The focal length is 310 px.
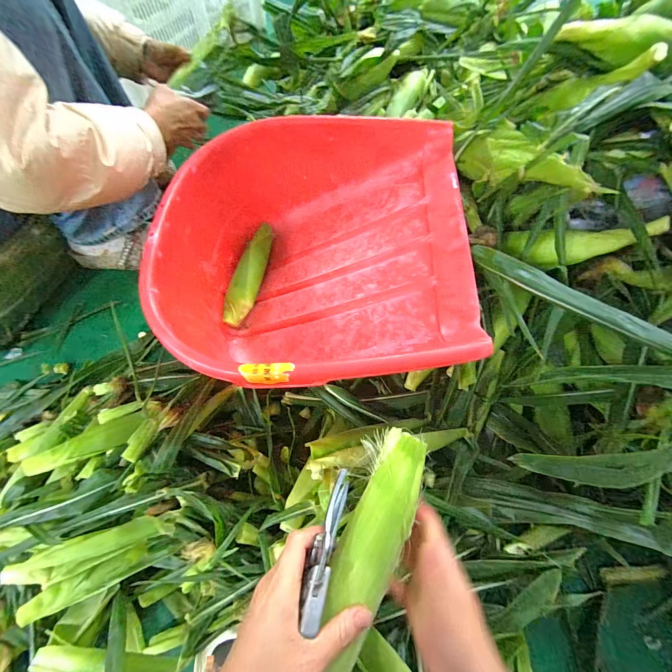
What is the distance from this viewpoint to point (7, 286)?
1.849 ft

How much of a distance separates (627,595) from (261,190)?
0.92 m

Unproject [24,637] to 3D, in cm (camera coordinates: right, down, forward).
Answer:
(-42.7, 41.3, 42.1)

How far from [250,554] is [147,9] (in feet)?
4.00

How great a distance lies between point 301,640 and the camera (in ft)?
0.75

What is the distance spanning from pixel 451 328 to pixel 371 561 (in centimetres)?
26.6

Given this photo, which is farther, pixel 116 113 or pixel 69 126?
pixel 116 113

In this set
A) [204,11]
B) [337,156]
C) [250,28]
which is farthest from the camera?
[204,11]

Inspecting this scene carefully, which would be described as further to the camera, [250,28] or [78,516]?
[250,28]

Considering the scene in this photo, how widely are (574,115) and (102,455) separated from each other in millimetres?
774

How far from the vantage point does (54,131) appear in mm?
341

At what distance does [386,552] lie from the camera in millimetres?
261

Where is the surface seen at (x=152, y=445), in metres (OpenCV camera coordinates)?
(-0.259, 0.154, 0.433)

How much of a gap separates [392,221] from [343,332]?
0.681 ft

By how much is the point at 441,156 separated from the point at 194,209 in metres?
0.42

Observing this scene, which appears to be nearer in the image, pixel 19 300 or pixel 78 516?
pixel 78 516

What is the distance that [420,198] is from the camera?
19.75 inches

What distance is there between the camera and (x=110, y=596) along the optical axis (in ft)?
1.35

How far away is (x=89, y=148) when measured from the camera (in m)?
0.38

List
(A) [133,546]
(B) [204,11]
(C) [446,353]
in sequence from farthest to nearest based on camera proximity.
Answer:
(B) [204,11]
(A) [133,546]
(C) [446,353]

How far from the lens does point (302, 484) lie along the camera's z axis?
1.400ft

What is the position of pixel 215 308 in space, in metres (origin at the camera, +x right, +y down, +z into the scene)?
(-0.229, -0.052, 0.585)

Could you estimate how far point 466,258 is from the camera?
41.6 centimetres
